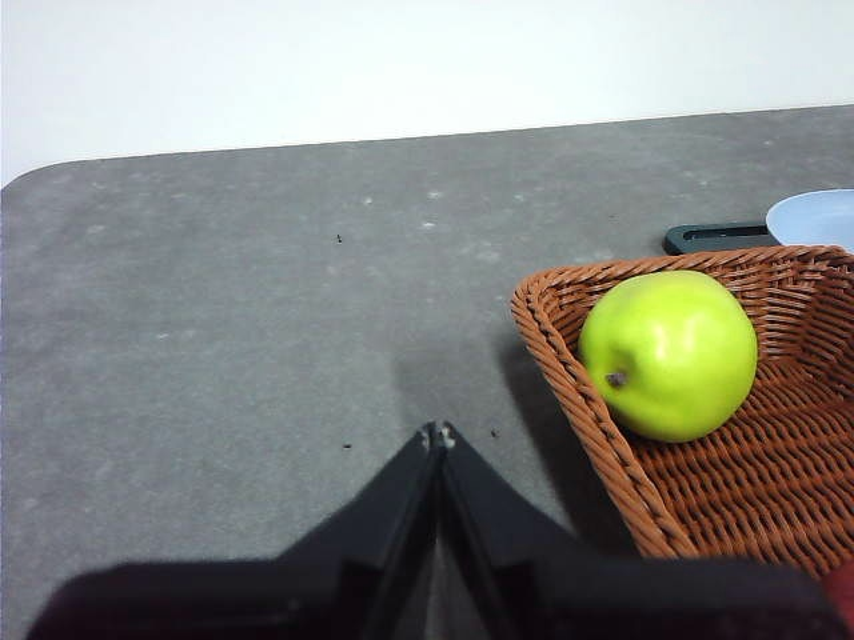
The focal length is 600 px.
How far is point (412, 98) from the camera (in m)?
0.706
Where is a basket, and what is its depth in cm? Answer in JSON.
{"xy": [574, 382], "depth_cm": 23.3}
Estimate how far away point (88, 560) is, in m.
0.248
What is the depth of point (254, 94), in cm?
67.4
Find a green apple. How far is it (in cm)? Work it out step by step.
Position in the image: (670, 355)
Edges: (622, 282), (723, 423)
Size in the image = √((723 - 622)² + (423 - 282)²) = 173 px
Physical size ≈ 7.2 cm
Depth = focal length × physical size / size in the image = 600 × 7.2 / 173 = 25.0 cm
